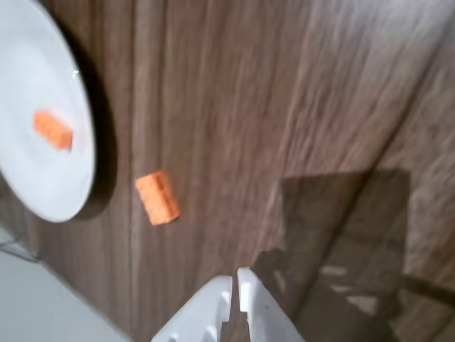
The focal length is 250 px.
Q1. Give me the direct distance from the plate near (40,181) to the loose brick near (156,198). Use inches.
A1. about 6.5 inches

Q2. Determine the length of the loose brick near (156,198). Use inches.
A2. about 1.4 inches

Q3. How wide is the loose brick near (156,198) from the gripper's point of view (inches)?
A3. about 0.9 inches

